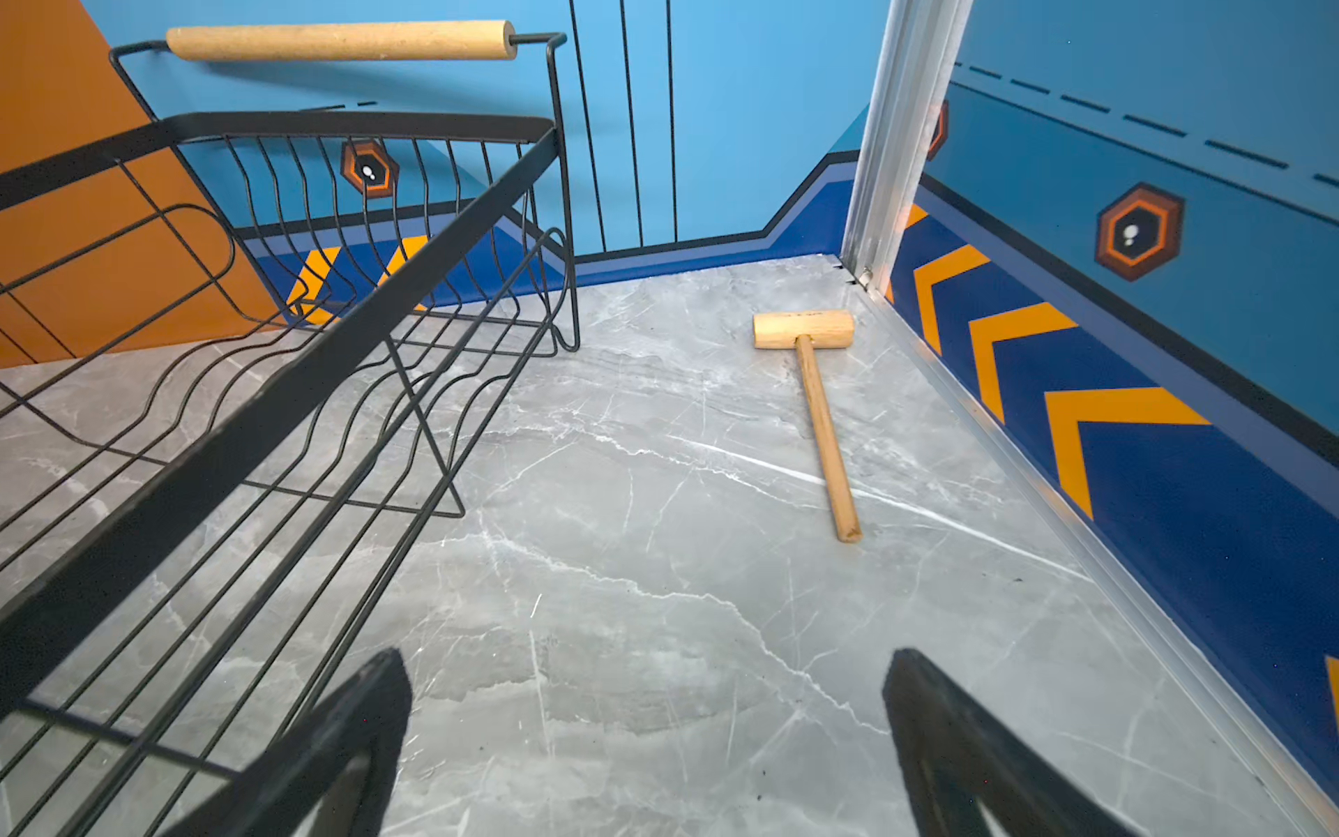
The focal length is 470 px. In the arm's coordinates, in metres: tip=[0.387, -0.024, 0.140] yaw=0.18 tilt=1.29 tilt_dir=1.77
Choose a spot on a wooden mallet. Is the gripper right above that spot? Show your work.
Wooden mallet: at (811, 329)
Spot straight below the gripper: (671, 804)
Gap right in the image ≈ 0.115 m
Gap up in the image ≈ 0.257 m
Image right, in the arm's axes = (cos(yaw), sin(yaw)) = (cos(0.18), sin(0.18)) = (0.984, 0.179)
Image up, in the arm's axes = (-sin(yaw), cos(yaw)) = (-0.179, 0.984)
Move = gap right × image right + gap up × image up = 0.115 × (0.984, 0.179) + 0.257 × (-0.179, 0.984) = (0.067, 0.273) m
Goal = tip + move = (0.387, -0.024) + (0.067, 0.273) = (0.454, 0.249) m
Distance to move = √(0.067² + 0.273²) = 0.281 m
Lined up (within 0.02 m)? 0.281 ≥ 0.02, so no
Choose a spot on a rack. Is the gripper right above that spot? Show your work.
Rack: at (230, 475)
Spot straight below the gripper: (671, 804)
Gap right in the image ≈ -0.109 m
Gap up in the image ≈ 0.044 m
Image right, in the arm's axes = (cos(yaw), sin(yaw)) = (cos(0.18), sin(0.18)) = (0.984, 0.179)
Image up, in the arm's axes = (-sin(yaw), cos(yaw)) = (-0.179, 0.984)
Move = gap right × image right + gap up × image up = -0.109 × (0.984, 0.179) + 0.044 × (-0.179, 0.984) = (-0.115, 0.024) m
Goal = tip + move = (0.387, -0.024) + (-0.115, 0.024) = (0.272, 0.000) m
Distance to move = √((-0.115)² + 0.024²) = 0.117 m
Lined up (within 0.02 m)? 0.117 ≥ 0.02, so no
